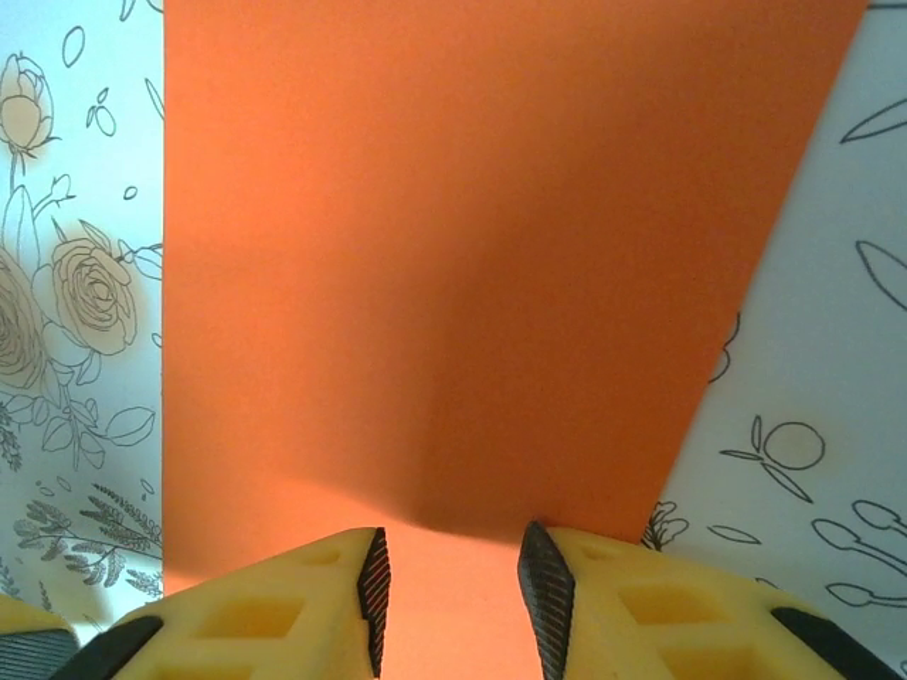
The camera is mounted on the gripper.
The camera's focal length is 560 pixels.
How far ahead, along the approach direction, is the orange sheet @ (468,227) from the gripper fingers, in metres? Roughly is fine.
0.01 metres

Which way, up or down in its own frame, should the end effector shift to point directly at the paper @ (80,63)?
up

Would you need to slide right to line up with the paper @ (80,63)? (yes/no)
no

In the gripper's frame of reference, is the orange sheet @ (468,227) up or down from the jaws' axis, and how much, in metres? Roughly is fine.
up by 0.05 metres

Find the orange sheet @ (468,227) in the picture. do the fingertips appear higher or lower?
lower

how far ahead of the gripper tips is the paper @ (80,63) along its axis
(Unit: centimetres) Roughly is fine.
5 centimetres

